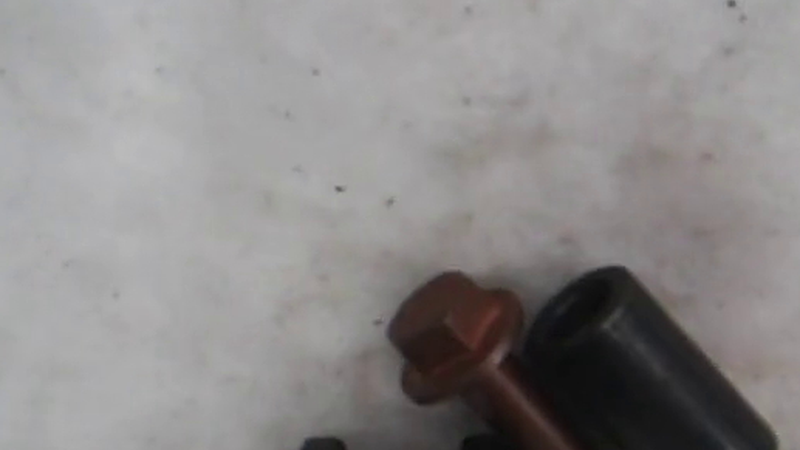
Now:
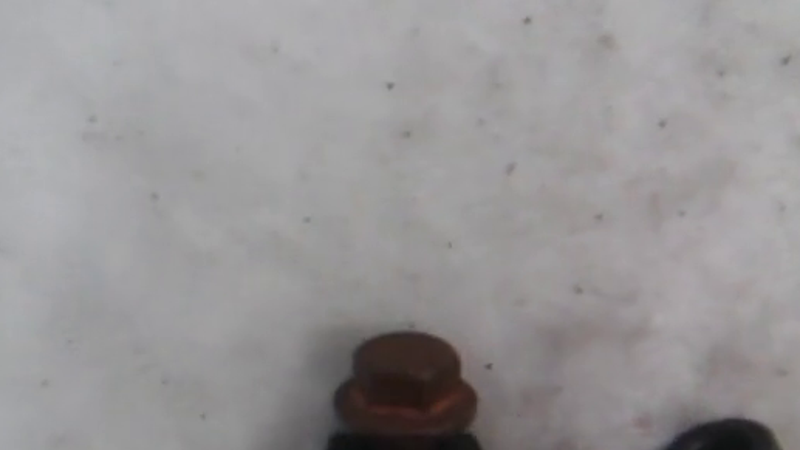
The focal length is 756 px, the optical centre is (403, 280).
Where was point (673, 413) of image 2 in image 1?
[596, 222]
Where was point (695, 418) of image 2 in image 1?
[621, 224]
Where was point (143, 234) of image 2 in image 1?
[3, 113]
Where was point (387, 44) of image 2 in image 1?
out of view
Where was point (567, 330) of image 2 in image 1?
[461, 147]
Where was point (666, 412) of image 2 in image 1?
[587, 222]
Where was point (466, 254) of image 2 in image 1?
[334, 79]
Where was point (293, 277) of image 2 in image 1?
[162, 135]
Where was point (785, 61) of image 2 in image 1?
out of view
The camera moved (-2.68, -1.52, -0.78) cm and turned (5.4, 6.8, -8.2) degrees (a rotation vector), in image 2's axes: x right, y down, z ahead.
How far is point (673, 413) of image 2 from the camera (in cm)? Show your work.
Same point in image 1: (596, 222)
Lens distortion: small
With the camera's turn undone = (596, 222) rotated by (-5.4, -6.8, 8.2) degrees = (504, 315)
Disparity in x = 504 − 673 = -169 px
Pixels from centre = 504 − 403 = 101 px
Depth = (focal length × move right − pixels from centre × move ahead) / disparity = (756 × (-2.68) − 101 × (-0.78)) / (-169) = (-2026.08 − (-78.78)) / (-169) = -1947.3 / (-169) = 11.5 cm
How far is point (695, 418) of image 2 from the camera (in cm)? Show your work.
Same point in image 1: (621, 224)
Lens distortion: small
With the camera's turn undone = (621, 224) rotated by (-5.4, -6.8, 8.2) degrees = (527, 320)
Disparity in x = 527 − 695 = -168 px
Pixels from centre = 527 − 403 = 124 px
Depth = (focal length × move right − pixels from centre × move ahead) / disparity = (756 × (-2.68) − 124 × (-0.78)) / (-168) = (-2026.08 − (-96.72)) / (-168) = -1929.36 / (-168) = 11.5 cm
